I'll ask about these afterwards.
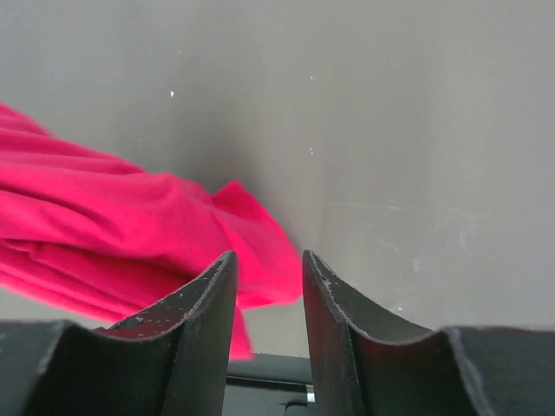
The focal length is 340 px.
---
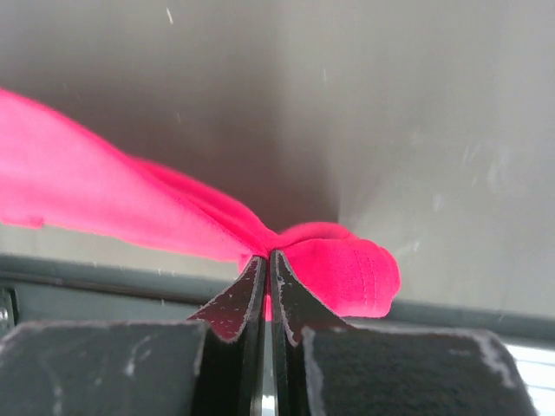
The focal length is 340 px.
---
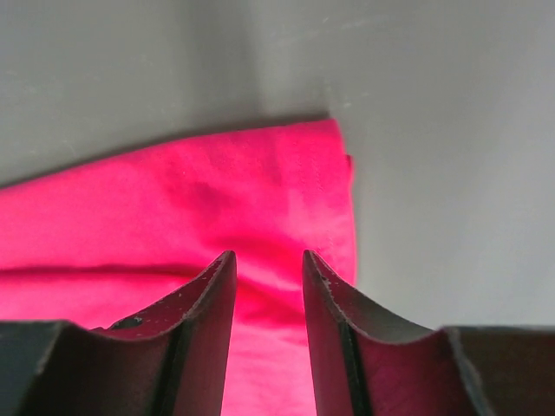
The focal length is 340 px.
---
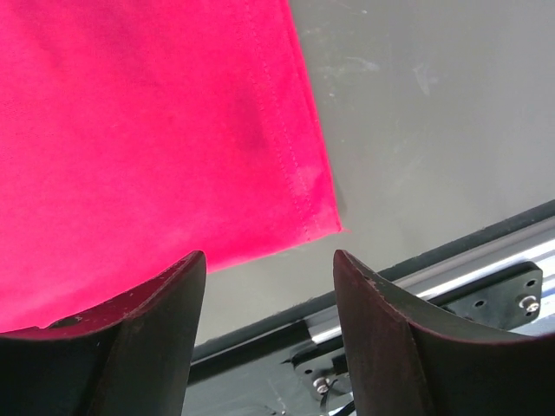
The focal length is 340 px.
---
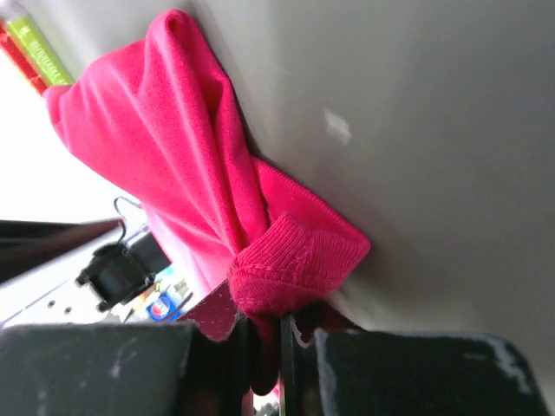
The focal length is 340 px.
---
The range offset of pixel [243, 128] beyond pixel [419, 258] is 3.2cm.
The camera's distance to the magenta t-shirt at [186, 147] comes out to 11.0cm.
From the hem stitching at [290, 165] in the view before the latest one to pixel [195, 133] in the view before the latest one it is 5.0cm.
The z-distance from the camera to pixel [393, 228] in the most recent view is 7.4cm.
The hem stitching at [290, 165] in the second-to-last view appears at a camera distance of 17.4cm.
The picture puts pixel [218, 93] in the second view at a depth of 37.6cm.
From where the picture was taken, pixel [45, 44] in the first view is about 42.6cm away.
